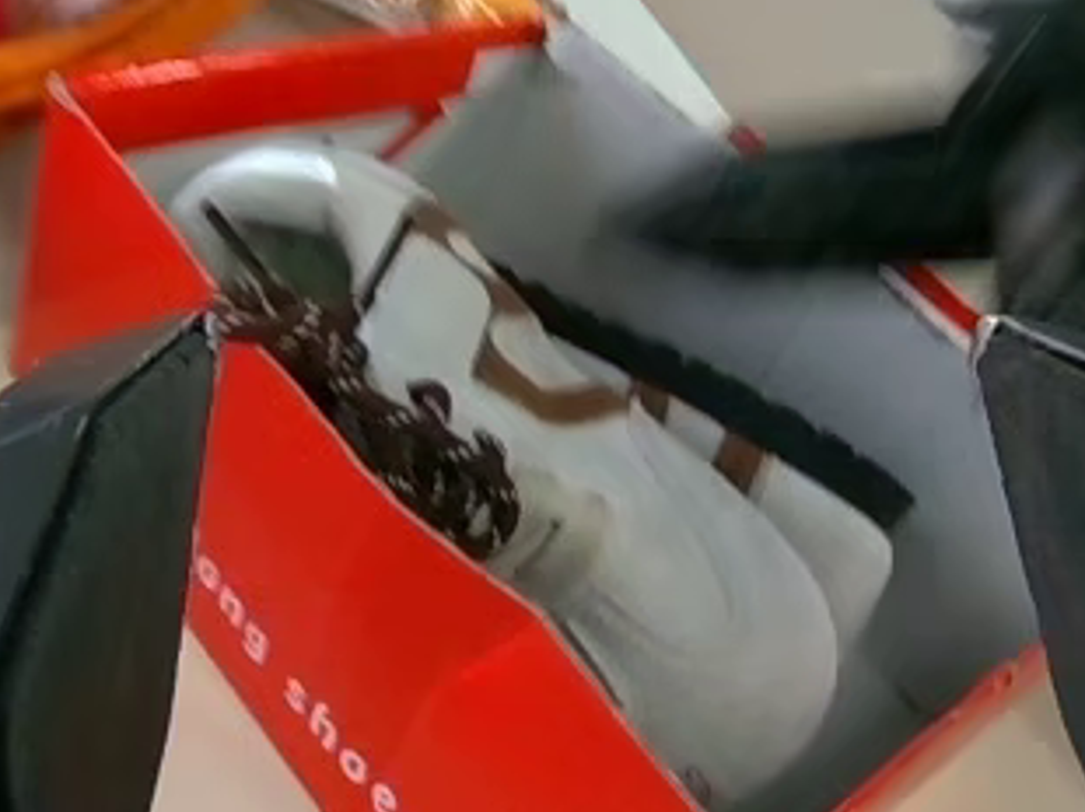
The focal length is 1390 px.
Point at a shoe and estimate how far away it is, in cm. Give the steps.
Location: (631, 540)
Edge pixels: (235, 155), (811, 738)
Apparent size = sqrt((811 - 235)^2 + (738 - 155)^2) = 820 px
True size ≈ 14.7 cm
Depth = focal length * true size / apparent size = 1390 * 14.7 / 820 = 24.9 cm
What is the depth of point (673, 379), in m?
0.295
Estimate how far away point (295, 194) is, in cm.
25.9
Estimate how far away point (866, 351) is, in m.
0.296
